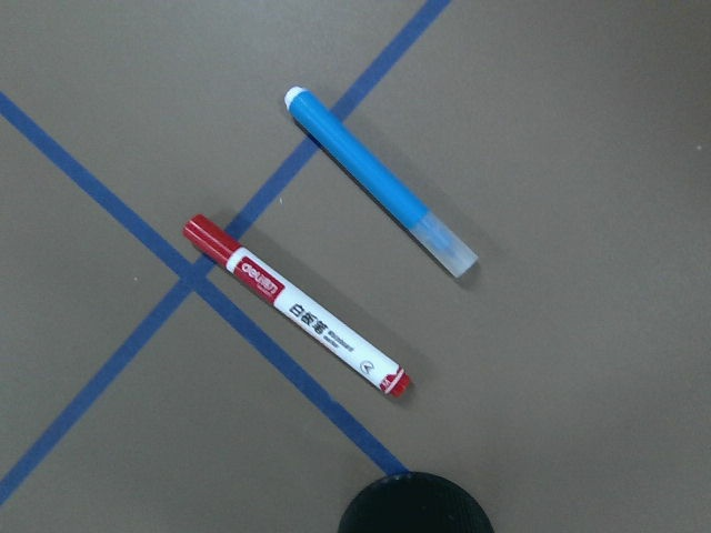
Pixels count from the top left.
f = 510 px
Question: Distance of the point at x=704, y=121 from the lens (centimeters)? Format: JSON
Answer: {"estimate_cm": 25.7}

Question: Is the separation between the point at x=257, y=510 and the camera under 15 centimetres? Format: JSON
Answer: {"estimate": false}

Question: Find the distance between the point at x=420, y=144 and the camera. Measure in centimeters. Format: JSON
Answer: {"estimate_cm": 27.3}

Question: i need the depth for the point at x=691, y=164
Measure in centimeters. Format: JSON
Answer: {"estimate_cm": 25.7}

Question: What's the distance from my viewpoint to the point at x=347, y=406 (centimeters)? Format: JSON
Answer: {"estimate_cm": 27.3}

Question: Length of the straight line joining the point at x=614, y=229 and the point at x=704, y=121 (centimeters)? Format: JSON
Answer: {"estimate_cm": 7.0}

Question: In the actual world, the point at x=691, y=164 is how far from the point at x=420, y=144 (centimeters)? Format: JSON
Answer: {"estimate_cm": 13.6}

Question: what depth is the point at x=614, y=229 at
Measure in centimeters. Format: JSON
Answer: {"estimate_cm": 26.1}

